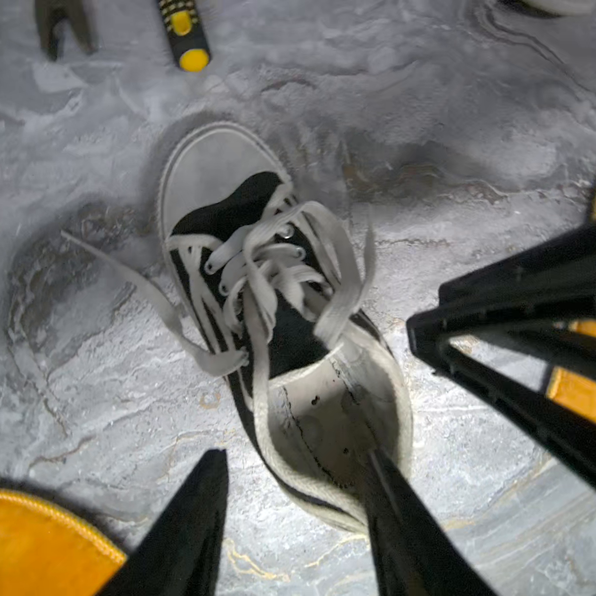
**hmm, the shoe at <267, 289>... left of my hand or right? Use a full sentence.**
Horizontally, the shoe at <267, 289> is offset from the gripper to the left.

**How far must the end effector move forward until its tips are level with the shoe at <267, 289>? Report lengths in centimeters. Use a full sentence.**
Projected onto the approach axis, the distance from the fingertips to the shoe at <267, 289> comes to 6.4 cm.

